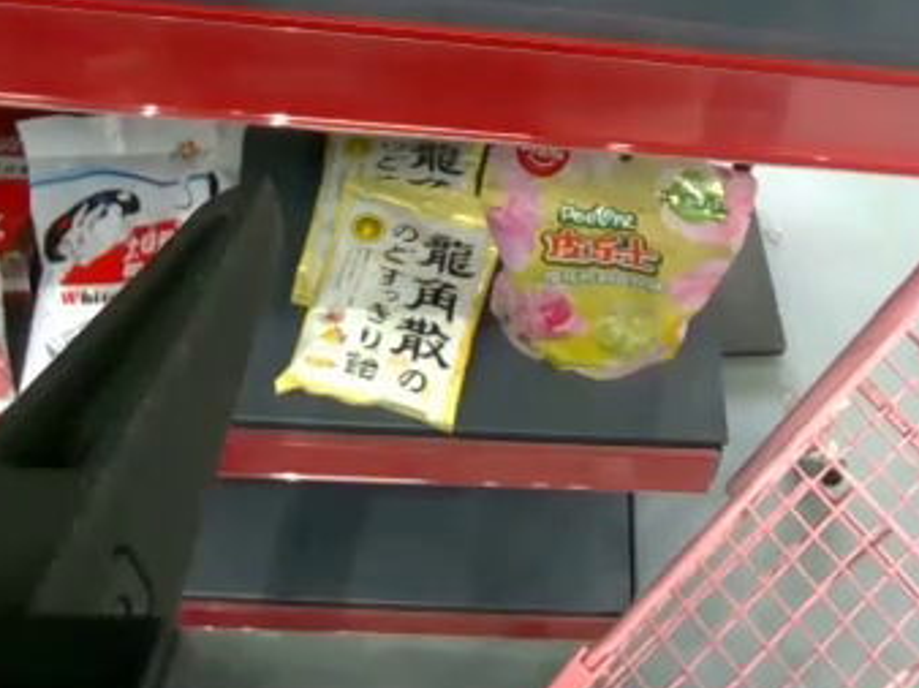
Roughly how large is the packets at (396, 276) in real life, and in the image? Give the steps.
True span ≈ 17.1 cm
Edge pixels: (364, 404), (417, 196)
Span in the image = sqrt((417 - 364)^2 + (404 - 196)^2) = 215 px
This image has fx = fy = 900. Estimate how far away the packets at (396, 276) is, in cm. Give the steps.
Distance from the camera = focal length * true span / span in the image = 900 * 17.1 / 215 = 71.6 cm
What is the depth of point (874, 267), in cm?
143.1
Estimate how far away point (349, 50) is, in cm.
29.0
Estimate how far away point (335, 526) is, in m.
0.988
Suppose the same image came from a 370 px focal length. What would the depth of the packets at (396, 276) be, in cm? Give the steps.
Distance from the camera = focal length * true span / span in the image = 370 * 17.1 / 215 = 29.4 cm
